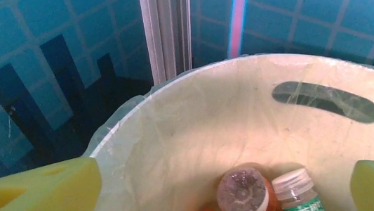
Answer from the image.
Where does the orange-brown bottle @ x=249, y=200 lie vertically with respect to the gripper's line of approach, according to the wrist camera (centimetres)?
down by 16.6 cm

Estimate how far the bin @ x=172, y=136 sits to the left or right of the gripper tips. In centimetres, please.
left by 4.1 cm

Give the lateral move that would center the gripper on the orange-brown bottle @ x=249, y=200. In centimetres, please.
right by 2.5 cm

